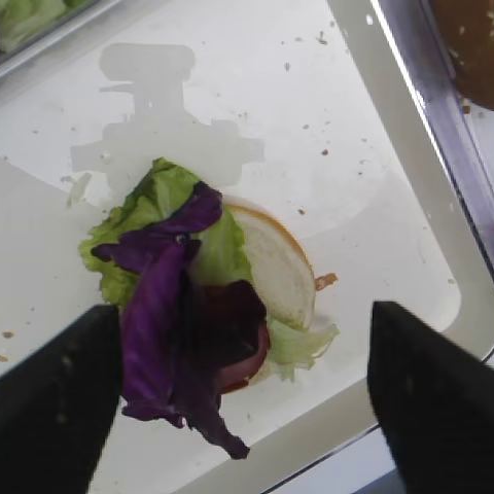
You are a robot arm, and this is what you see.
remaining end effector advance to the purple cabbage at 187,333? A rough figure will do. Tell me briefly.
Estimated 56 millimetres.

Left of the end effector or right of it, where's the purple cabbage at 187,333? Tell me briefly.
Left, I think.

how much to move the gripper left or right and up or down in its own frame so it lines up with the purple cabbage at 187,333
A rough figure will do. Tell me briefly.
Move 21 millimetres to the left and 36 millimetres down.

